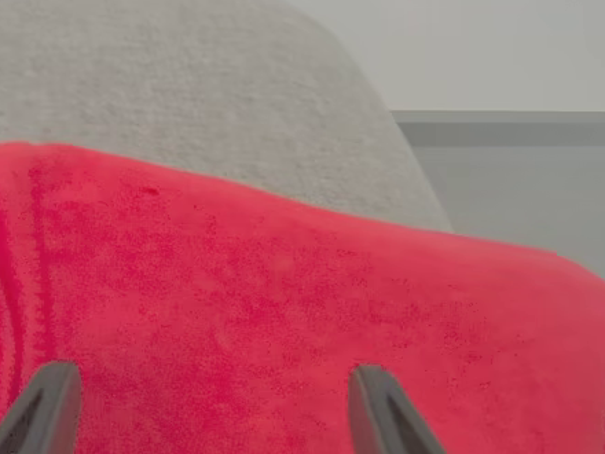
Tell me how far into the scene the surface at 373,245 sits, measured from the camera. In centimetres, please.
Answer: About 18.6 centimeters.
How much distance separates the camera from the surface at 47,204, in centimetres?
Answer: About 15.4 centimeters.
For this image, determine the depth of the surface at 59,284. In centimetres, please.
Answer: About 14.7 centimeters.
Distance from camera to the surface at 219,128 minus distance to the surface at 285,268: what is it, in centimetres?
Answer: About 11.1 centimeters.
